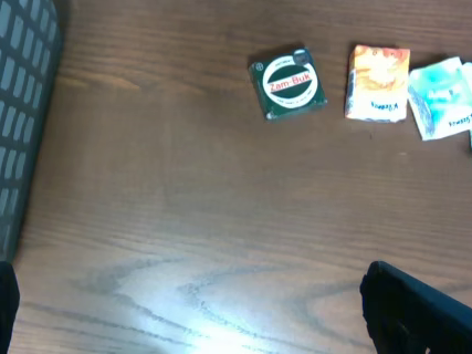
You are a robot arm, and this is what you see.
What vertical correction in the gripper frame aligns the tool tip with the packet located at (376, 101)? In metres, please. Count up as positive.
-0.037
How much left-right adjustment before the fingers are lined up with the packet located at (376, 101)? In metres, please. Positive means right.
+0.193
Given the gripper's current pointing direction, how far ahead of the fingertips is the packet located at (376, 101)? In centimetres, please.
27.9
